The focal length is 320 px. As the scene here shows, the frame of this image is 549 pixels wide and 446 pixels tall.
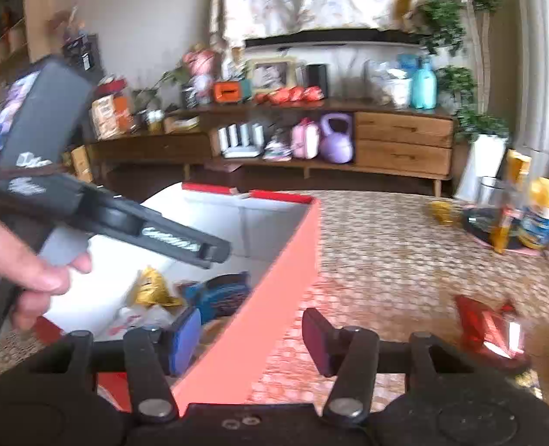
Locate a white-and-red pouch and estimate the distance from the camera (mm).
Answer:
[137,319], 308 mm

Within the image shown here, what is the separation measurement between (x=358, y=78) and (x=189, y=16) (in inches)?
44.23

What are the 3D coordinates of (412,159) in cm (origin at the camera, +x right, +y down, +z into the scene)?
(67.6, -31.3, 145.8)

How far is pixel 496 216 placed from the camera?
1.352ft

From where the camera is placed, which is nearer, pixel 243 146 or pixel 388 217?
pixel 388 217

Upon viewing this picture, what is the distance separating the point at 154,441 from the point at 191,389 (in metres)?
0.140

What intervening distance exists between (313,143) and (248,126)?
0.439 m

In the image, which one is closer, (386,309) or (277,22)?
(386,309)

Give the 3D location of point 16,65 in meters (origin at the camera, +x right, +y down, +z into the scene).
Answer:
(-2.451, -1.587, 2.102)

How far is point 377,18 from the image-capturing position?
135.4 centimetres

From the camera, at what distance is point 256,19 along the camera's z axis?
1.585 metres

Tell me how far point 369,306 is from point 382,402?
0.411ft

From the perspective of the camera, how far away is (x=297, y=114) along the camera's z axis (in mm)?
1699

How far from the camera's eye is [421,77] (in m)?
1.329

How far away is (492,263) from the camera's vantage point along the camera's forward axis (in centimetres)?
38.4

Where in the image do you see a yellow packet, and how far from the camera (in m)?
[152,288], 0.342 m

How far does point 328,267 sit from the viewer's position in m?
0.417

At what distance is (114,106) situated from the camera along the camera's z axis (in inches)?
81.89

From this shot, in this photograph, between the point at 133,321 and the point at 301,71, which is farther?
the point at 301,71
